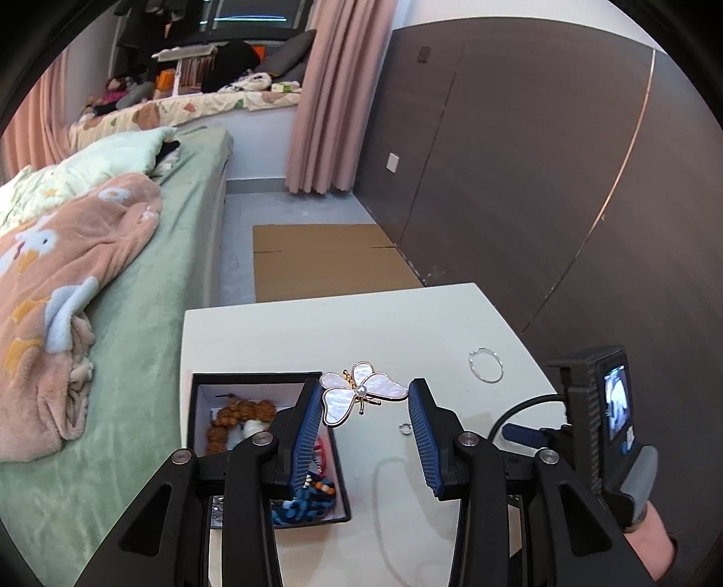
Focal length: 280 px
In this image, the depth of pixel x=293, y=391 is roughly 21.4 cm.
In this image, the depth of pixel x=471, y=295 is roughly 42.1 cm.
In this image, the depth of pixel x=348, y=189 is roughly 161.2 cm.
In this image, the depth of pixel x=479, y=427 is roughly 26.3 cm.
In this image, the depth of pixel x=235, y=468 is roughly 6.1 cm.
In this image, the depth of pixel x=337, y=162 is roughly 148.0 cm.
